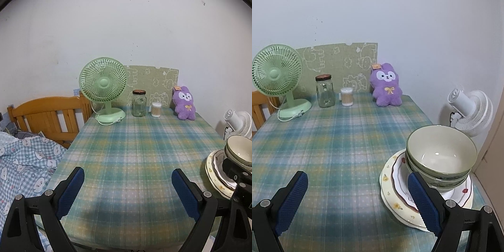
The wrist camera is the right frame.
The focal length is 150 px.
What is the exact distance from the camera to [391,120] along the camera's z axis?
54.7 cm

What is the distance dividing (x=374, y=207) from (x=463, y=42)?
37.79 inches

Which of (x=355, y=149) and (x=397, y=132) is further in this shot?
(x=397, y=132)

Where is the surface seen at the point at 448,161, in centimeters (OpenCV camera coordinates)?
(13.4, 6.4, 24.5)

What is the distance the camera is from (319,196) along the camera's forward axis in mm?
263

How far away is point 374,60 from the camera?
2.245ft

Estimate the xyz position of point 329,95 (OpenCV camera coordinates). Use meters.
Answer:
(-0.206, -0.134, 0.599)

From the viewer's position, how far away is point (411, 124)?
20.79 inches

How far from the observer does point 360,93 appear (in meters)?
0.749

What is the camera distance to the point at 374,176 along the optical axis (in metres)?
0.325

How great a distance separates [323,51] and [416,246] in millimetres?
789

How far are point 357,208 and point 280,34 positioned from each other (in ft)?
2.651

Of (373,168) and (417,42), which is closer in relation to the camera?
(373,168)

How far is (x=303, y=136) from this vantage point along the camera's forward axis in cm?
43.8

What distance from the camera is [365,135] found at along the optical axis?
46.1 cm

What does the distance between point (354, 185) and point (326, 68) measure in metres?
0.593

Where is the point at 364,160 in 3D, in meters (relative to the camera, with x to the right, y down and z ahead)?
(-0.033, 0.087, 0.367)

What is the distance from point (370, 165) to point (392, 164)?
0.240 feet

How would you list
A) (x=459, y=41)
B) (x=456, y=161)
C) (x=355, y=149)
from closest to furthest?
(x=456, y=161)
(x=355, y=149)
(x=459, y=41)

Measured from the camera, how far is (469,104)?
67.2cm

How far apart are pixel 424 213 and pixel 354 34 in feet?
2.389

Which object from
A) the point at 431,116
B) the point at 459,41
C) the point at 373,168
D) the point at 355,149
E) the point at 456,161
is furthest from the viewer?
the point at 431,116

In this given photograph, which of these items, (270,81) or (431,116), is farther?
(431,116)
